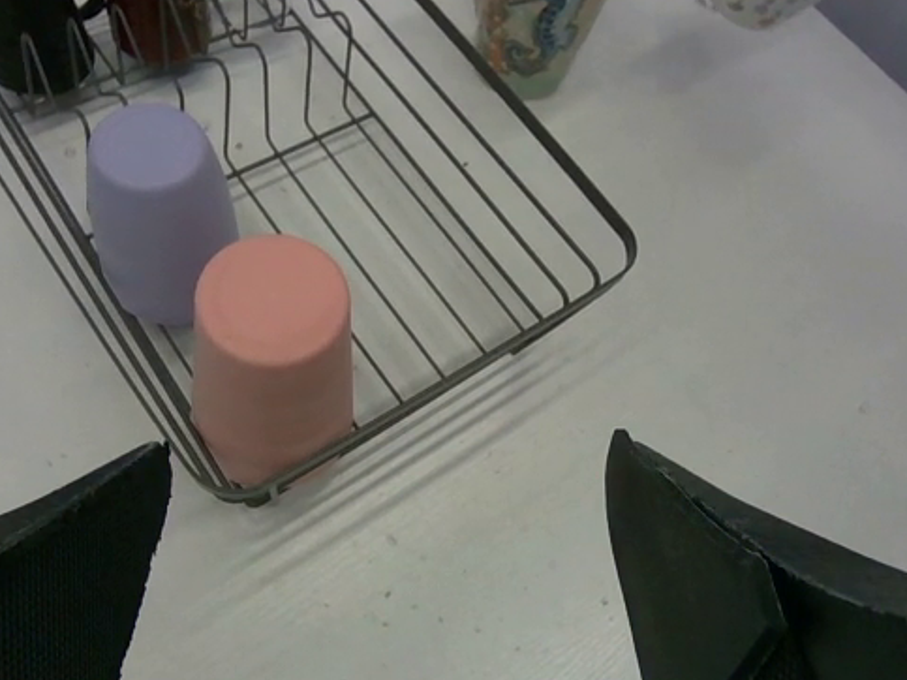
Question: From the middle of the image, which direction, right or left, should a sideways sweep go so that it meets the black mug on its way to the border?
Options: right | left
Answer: left

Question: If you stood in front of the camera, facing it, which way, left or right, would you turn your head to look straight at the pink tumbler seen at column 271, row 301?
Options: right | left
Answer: right

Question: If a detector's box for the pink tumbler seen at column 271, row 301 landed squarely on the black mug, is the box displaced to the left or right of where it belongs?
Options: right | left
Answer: left

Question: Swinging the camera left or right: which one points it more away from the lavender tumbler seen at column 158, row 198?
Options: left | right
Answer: right

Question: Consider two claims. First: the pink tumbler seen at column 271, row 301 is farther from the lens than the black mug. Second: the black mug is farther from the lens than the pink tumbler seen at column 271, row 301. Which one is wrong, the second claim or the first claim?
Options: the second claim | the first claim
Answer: the first claim

